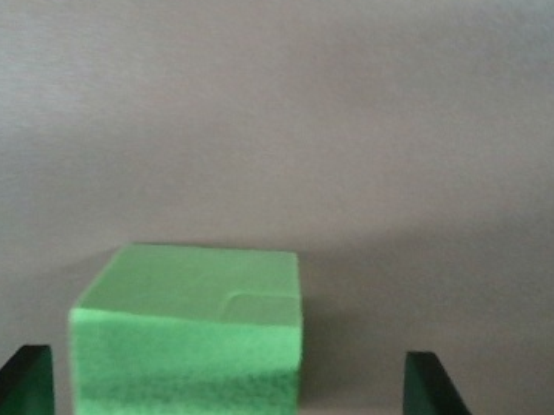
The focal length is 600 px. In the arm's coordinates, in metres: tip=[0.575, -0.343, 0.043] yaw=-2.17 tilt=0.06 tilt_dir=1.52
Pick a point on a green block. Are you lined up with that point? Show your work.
Green block: pixel (185, 334)
Where the gripper would land: (229, 382)
Gap right in the image: about -0.009 m
Gap up in the image: about 0.020 m
Image right, in the arm's axes = (cos(yaw), sin(yaw)) = (cos(-2.17), sin(-2.17)) = (-0.564, -0.826)
Image up, in the arm's axes = (-sin(yaw), cos(yaw)) = (0.826, -0.564)
Move = gap right * image right + gap up * image up = -0.009 * (-0.564, -0.826) + 0.020 * (0.826, -0.564) = (0.022, -0.004) m
Target = tip + move = (0.575, -0.343) + (0.022, -0.004) = (0.597, -0.347) m
Distance to move = sqrt(0.022^2 + (-0.004)^2) = 0.022 m
Lined up (within 0.02 m)? 0.022 >= 0.02, so no
